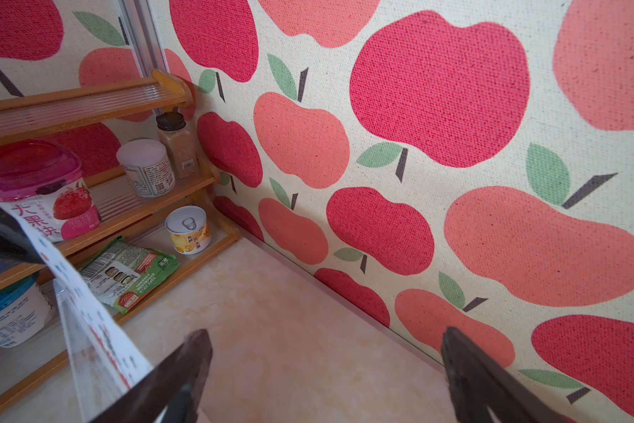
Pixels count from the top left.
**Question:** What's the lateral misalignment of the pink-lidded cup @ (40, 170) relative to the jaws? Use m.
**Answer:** Just about 0.34 m to the left.

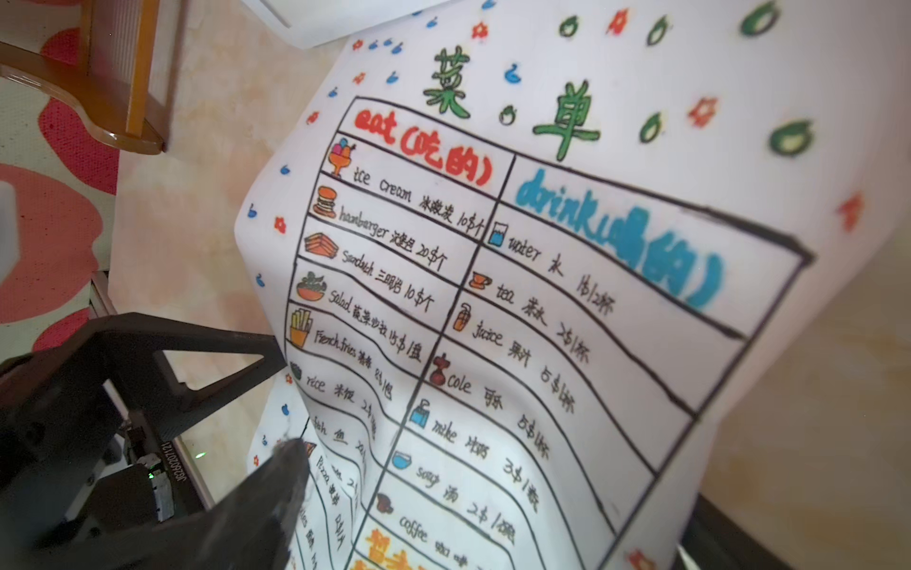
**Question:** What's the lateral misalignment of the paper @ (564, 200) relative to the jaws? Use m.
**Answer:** Just about 0.03 m to the right.

